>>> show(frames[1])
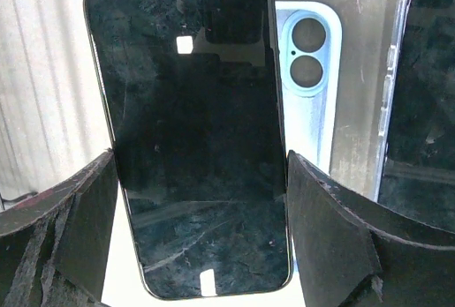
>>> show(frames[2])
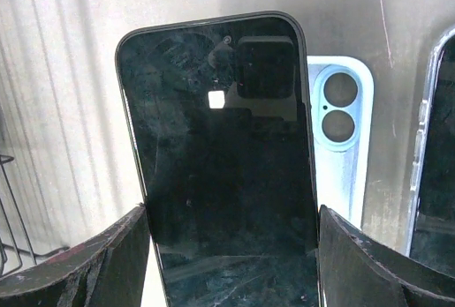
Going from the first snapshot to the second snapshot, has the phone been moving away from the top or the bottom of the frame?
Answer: The top
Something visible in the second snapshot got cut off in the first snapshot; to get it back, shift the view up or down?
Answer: Up
